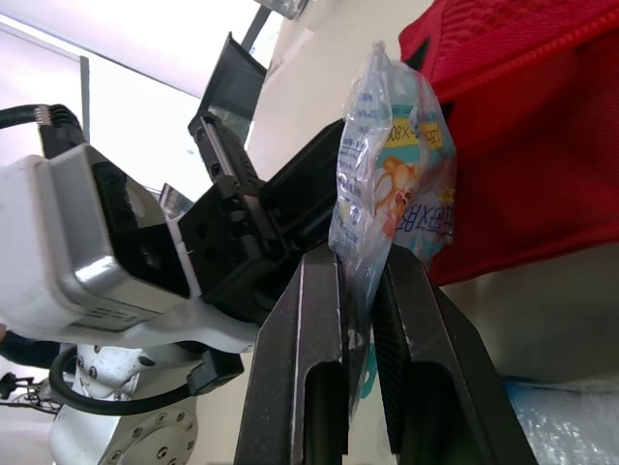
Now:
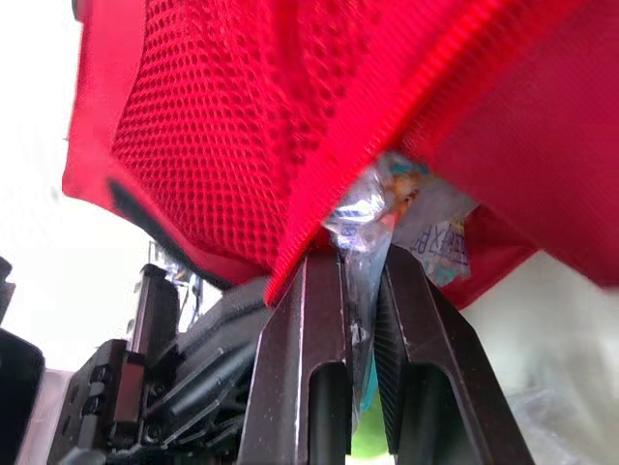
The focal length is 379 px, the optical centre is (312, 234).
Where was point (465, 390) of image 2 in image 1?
on the gripper
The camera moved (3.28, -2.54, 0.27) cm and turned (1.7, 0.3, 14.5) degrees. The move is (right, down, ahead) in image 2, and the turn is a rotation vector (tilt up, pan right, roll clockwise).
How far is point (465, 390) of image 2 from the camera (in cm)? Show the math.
In image 1: it moves with the camera, so can't triangulate
Depth ≈ 5.6 cm
